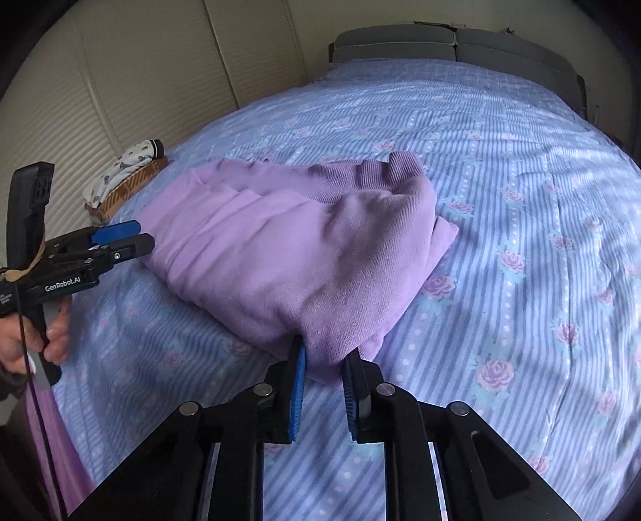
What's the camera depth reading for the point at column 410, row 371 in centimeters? 11.9 cm
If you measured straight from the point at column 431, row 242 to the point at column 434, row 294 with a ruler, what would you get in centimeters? 3.4 cm
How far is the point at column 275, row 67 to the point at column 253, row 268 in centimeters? 218.4 cm
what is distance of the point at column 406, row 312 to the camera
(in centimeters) 13.8 cm
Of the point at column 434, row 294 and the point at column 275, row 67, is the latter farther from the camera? Yes
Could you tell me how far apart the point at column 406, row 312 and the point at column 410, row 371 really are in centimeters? 3.5 cm
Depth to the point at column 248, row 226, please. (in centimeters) 17.8 cm
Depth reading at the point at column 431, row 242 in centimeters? 14.7 cm
